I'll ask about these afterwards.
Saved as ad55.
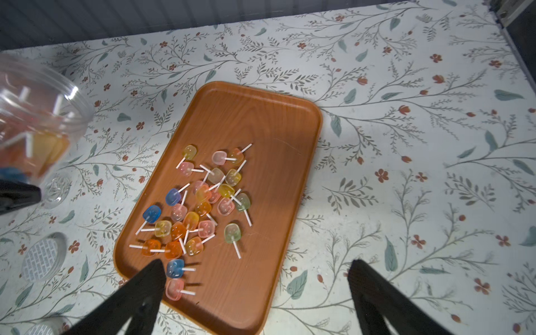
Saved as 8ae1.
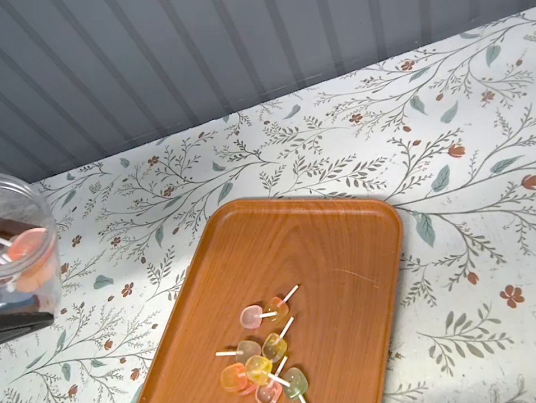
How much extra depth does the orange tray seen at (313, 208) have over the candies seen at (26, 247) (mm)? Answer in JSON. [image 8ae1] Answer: {"estimate_mm": 191}
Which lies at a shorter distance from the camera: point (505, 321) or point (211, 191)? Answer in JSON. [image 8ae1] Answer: {"estimate": "point (505, 321)"}
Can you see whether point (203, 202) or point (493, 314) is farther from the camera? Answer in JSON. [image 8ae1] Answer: {"estimate": "point (203, 202)"}
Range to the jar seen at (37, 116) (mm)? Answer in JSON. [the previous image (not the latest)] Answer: {"estimate_mm": 128}
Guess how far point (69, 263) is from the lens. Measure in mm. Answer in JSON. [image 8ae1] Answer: {"estimate_mm": 529}
